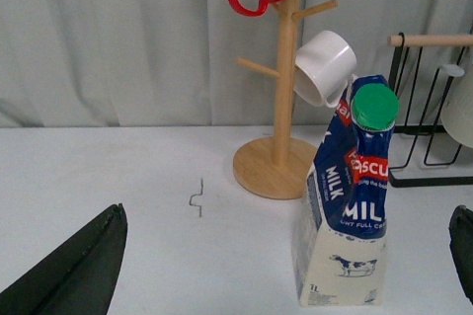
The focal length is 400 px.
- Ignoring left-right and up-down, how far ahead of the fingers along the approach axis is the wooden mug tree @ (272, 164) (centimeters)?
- approx. 34.4 centimeters
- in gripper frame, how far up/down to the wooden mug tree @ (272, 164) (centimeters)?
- 23.2 centimeters down
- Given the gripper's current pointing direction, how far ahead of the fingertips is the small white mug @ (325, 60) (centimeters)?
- approx. 34.5 centimeters
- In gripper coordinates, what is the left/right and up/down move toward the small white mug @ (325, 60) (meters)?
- 0.083 meters to the right / 0.090 meters down
